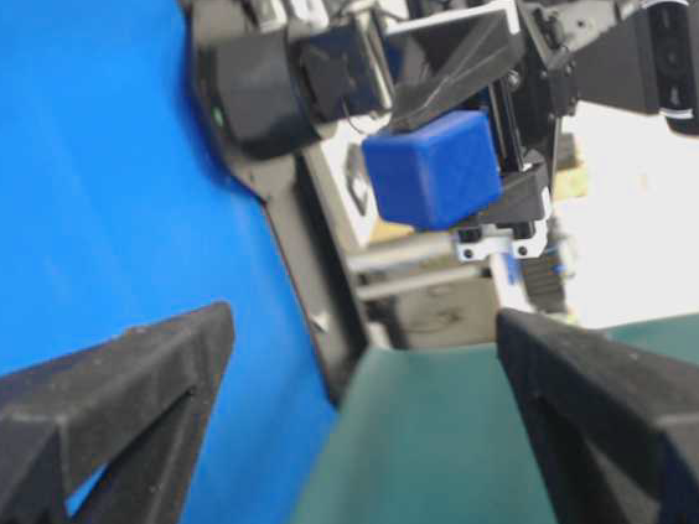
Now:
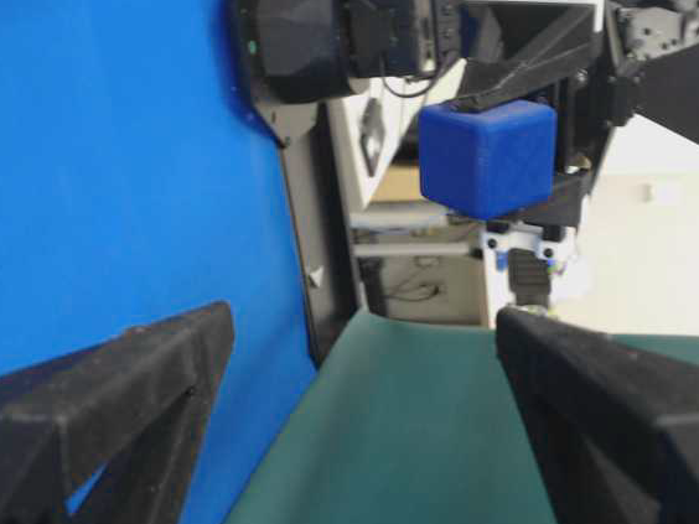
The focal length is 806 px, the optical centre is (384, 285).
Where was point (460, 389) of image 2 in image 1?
[480, 406]
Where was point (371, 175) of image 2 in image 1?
[362, 215]
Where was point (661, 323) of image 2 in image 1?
[682, 309]
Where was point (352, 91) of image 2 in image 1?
[321, 137]
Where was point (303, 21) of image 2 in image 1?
[262, 82]
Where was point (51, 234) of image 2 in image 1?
[53, 324]
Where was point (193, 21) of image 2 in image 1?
[158, 101]
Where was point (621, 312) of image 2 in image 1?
[640, 305]
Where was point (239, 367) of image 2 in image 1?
[260, 421]
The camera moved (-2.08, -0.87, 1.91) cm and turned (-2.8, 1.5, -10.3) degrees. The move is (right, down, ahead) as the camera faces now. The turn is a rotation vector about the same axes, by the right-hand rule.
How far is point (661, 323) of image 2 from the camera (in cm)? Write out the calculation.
Same point in image 1: (682, 309)
Lens distortion: small
Corrected for the turn = (682, 309) rotated by (2.8, -1.5, 10.3) degrees = (652, 320)
Disparity in x = 652 - 661 = -9 px, too small to triangulate
Estimated depth ~ 281.5 cm
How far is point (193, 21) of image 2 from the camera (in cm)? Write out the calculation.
Same point in image 1: (158, 101)
Lens distortion: small
Corrected for the turn = (158, 101) rotated by (2.8, -1.5, 10.3) degrees = (173, 17)
Disparity in x = 173 - 193 = -20 px
Pixels from centre = 173 - 384 = -211 px
Depth = (focal length * move right - pixels from centre * move ahead) / disparity = (806 * (-2.08) - (-211) * 1.91) / (-20) = (-1676.48 - (-403.01)) / (-20) = -1273.47 / (-20) = 63.7 cm
